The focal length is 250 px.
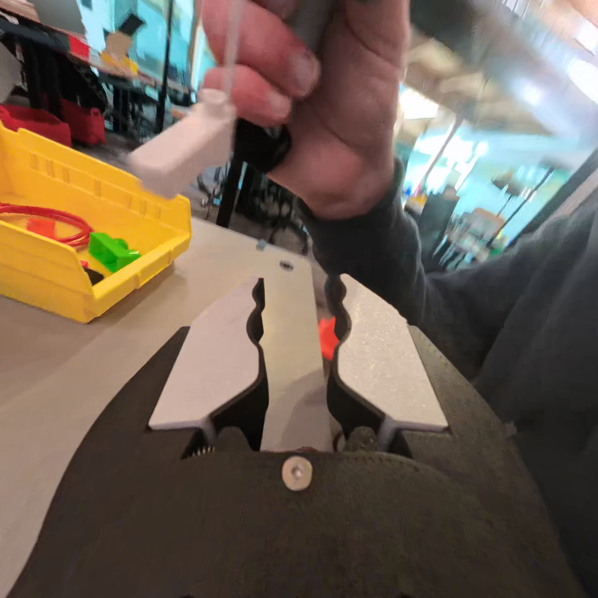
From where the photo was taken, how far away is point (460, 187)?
4563mm

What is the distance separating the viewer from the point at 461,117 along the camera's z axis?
496.3cm

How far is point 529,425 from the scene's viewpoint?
20.4 cm

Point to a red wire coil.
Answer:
(74, 220)

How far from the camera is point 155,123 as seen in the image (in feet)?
12.982

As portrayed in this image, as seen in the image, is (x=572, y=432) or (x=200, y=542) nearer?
(x=200, y=542)

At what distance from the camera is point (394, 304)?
0.839 feet

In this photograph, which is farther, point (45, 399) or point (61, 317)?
point (61, 317)

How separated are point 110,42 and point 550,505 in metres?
3.974

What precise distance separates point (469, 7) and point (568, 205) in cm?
402.9

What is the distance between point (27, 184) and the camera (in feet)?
1.266

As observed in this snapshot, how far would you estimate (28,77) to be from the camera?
6.665ft

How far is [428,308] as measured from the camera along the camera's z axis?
30.3cm

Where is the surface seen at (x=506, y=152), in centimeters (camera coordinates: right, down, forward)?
(366.4, -258.8, 442.2)

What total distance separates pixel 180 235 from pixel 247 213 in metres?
2.511

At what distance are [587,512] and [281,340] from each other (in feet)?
1.014

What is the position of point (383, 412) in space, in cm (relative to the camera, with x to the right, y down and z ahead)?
(2.1, 2.9, 6.3)
